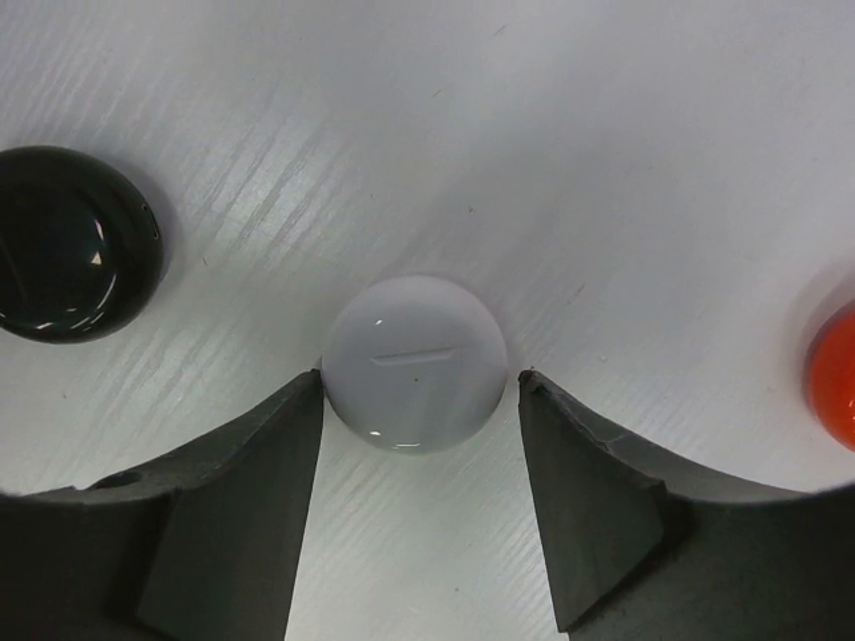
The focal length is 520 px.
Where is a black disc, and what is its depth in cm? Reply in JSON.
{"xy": [82, 246], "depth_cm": 12.3}
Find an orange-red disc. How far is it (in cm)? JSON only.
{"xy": [832, 366], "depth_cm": 14.5}
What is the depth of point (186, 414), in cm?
15.2
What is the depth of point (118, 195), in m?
0.12
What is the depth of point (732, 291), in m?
0.15
